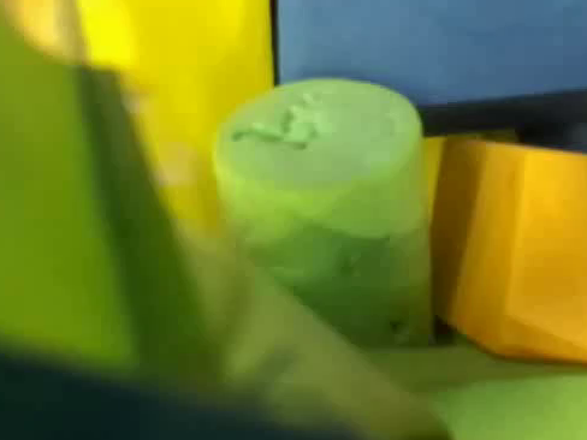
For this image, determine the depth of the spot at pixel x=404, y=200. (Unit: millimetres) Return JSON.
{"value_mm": 161}

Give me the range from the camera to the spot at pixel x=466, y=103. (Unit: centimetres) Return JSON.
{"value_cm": 17.9}

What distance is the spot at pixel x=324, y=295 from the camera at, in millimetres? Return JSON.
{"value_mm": 162}

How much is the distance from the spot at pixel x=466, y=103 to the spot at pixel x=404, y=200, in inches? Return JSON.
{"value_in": 1.2}

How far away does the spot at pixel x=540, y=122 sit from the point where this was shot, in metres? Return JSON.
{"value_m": 0.184}

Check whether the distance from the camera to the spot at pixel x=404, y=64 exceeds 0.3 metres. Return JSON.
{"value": false}

